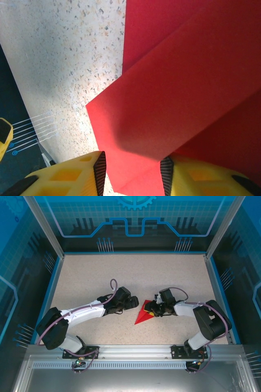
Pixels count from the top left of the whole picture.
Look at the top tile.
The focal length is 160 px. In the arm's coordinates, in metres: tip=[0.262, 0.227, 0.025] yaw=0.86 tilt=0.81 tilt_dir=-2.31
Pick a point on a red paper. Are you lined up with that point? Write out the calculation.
Red paper: pixel (183, 82)
Where the gripper would land, going straight down: (137, 155)
Error right in the image ≈ 0.021 m
Error up in the image ≈ 0.050 m
Image right, in the arm's axes = (cos(yaw), sin(yaw)) = (cos(0.86), sin(0.86)) = (0.652, 0.758)
Image up, in the arm's axes = (-sin(yaw), cos(yaw)) = (-0.758, 0.652)
Move = error right × image right + error up × image up = 0.021 × (0.652, 0.758) + 0.050 × (-0.758, 0.652) = (-0.024, 0.049) m
Goal = tip + move = (0.262, 0.227) + (-0.024, 0.049) = (0.238, 0.276) m
Distance to move = √((-0.024)² + 0.049²) = 0.055 m
Lined up (within 0.02 m)? 0.055 ≥ 0.02, so no
